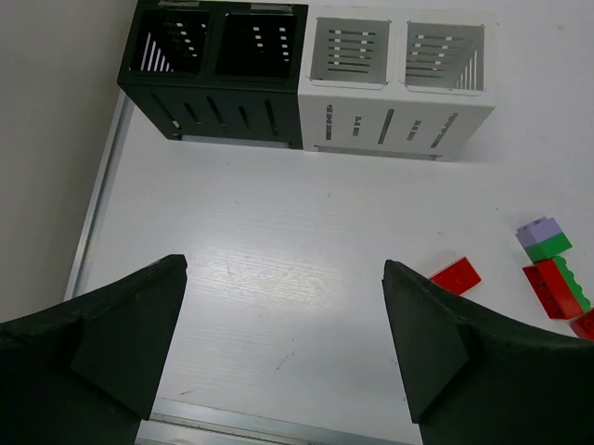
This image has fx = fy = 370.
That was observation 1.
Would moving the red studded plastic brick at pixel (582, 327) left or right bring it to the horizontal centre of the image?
left
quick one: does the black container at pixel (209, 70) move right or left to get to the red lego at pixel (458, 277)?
right
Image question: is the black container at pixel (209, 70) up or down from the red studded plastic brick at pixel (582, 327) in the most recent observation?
up
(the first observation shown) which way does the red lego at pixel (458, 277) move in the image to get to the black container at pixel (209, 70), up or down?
up
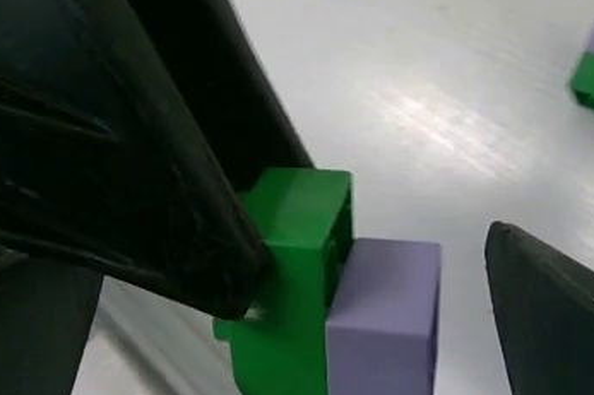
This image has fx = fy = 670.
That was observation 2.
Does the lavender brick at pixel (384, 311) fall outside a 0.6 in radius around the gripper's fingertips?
yes
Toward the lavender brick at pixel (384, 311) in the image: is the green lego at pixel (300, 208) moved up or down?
down
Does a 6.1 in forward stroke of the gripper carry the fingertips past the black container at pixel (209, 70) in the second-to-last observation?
no
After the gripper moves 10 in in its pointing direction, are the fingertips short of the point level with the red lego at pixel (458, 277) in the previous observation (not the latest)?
no
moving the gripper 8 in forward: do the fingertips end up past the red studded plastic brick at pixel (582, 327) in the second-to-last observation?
yes
